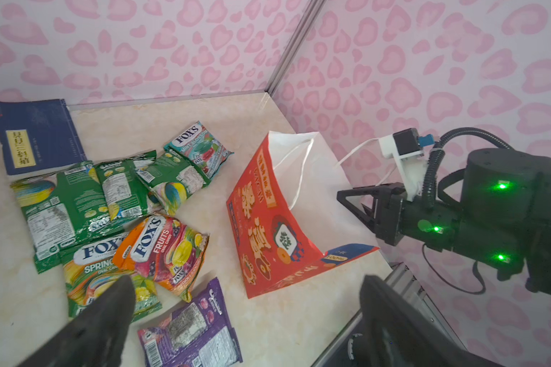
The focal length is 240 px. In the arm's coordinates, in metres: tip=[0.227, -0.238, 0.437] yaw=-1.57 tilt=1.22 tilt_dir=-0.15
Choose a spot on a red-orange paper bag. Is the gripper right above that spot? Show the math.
Red-orange paper bag: at (269, 234)
Where the gripper would land: (141, 360)
Error right in the picture: about 0.144 m
Error up in the picture: about 0.144 m
Picture right, in the arm's axes = (cos(yaw), sin(yaw)) = (cos(-1.57), sin(-1.57)) = (0.001, -1.000)
Picture up, in the arm's axes = (-sin(yaw), cos(yaw)) = (1.000, 0.001)
Move = error right * picture right + error up * picture up = 0.144 * (0.001, -1.000) + 0.144 * (1.000, 0.001) = (0.144, -0.144) m
New position = tip + move = (0.227, -0.238) + (0.144, -0.144) = (0.371, -0.382) m
Distance to move = sqrt(0.144^2 + (-0.144)^2) = 0.204 m
Lined up (within 0.02 m)? 0.204 >= 0.02, so no
